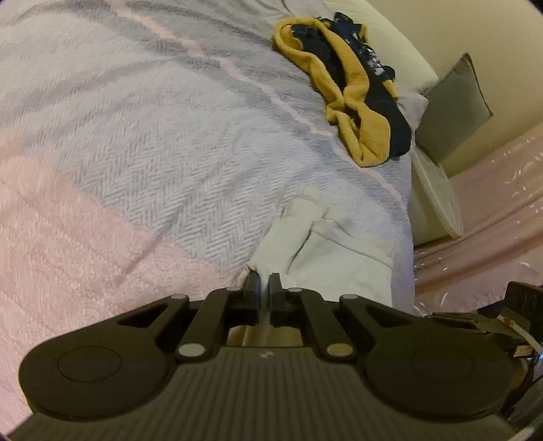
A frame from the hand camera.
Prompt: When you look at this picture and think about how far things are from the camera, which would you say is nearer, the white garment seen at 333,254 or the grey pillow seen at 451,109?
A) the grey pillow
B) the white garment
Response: B)

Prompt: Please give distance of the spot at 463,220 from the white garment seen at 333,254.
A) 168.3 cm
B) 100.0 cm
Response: B)

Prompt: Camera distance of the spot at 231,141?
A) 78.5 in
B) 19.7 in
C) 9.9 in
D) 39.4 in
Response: C)

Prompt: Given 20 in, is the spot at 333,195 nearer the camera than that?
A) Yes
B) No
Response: A)

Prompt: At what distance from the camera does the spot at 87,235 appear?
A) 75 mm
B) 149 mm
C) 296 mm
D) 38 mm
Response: B)

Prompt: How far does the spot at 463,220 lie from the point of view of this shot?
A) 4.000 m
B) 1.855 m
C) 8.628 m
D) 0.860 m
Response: D)

